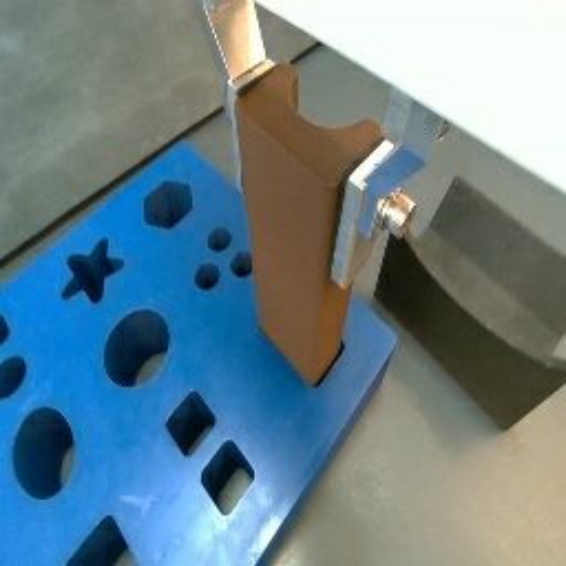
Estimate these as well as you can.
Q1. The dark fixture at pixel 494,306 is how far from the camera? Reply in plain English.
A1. Roughly 10.8 inches.

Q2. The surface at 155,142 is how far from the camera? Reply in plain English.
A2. Roughly 15.1 inches.

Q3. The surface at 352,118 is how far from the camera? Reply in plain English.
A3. Roughly 15.6 inches.

